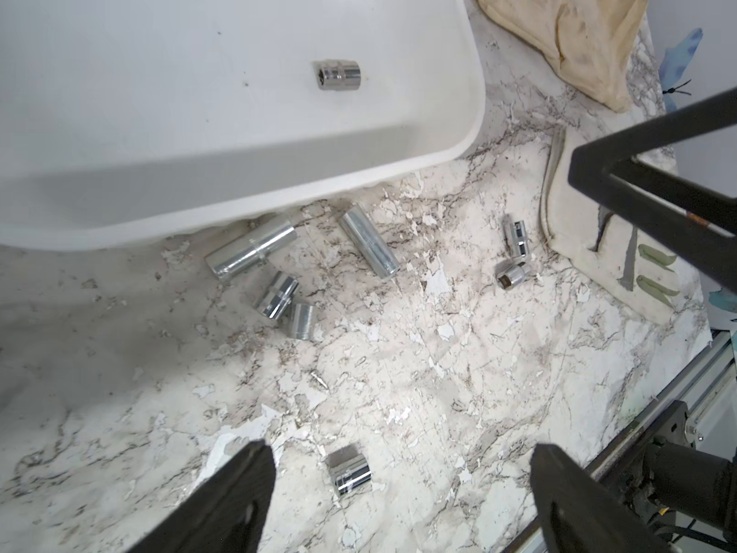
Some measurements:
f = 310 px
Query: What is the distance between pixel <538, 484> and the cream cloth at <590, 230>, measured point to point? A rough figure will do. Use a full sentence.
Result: Going straight from pixel <538, 484> to the cream cloth at <590, 230> covers 32 cm.
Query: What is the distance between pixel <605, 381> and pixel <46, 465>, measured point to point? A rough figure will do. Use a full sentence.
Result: Going straight from pixel <605, 381> to pixel <46, 465> covers 44 cm.
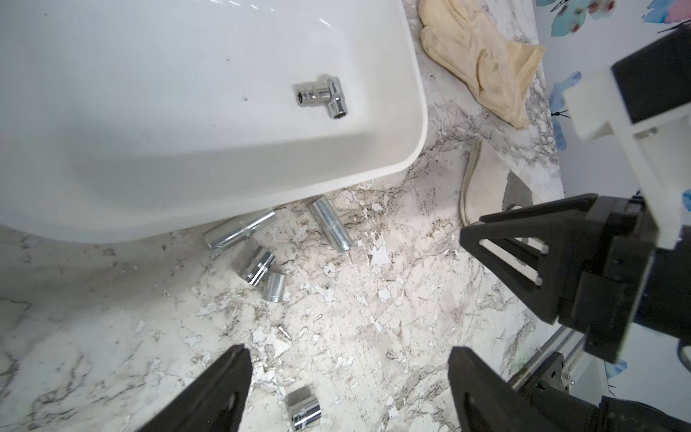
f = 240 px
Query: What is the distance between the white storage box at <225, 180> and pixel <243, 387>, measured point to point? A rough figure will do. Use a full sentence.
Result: Going straight from the white storage box at <225, 180> to pixel <243, 387> covers 13 cm.
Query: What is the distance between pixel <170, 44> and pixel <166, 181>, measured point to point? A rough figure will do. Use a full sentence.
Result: Going straight from pixel <170, 44> to pixel <166, 181> covers 9 cm.
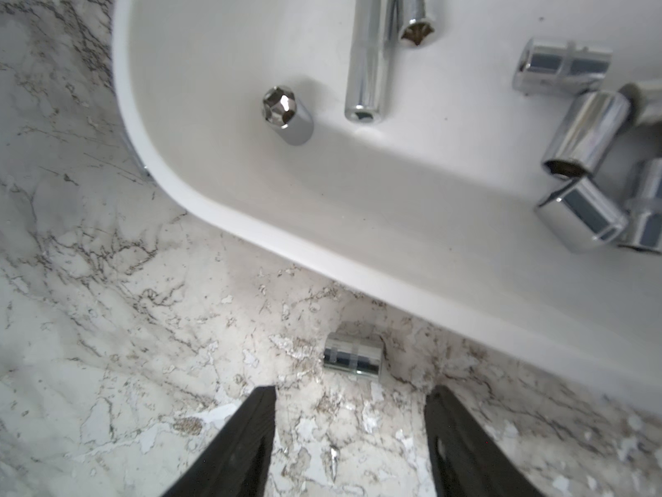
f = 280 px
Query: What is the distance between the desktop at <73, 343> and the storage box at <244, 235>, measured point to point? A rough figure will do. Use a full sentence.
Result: Going straight from the desktop at <73, 343> to the storage box at <244, 235> covers 18 cm.
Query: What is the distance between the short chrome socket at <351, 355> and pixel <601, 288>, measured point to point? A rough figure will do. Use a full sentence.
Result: Going straight from the short chrome socket at <351, 355> to pixel <601, 288> covers 10 cm.
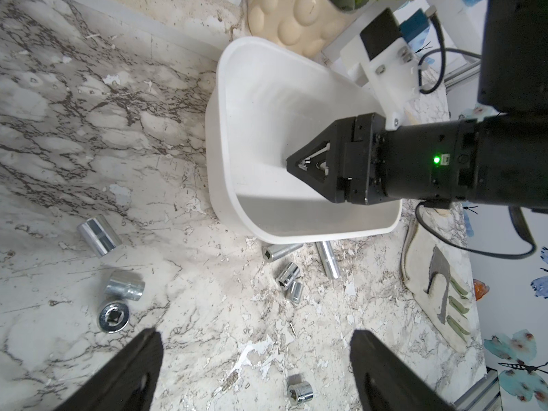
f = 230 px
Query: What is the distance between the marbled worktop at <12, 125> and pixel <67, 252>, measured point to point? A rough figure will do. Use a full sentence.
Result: Going straight from the marbled worktop at <12, 125> to pixel <67, 252> covers 9 cm.
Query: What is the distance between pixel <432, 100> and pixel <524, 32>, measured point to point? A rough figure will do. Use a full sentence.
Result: Going straight from pixel <432, 100> to pixel <524, 32> covers 60 cm.
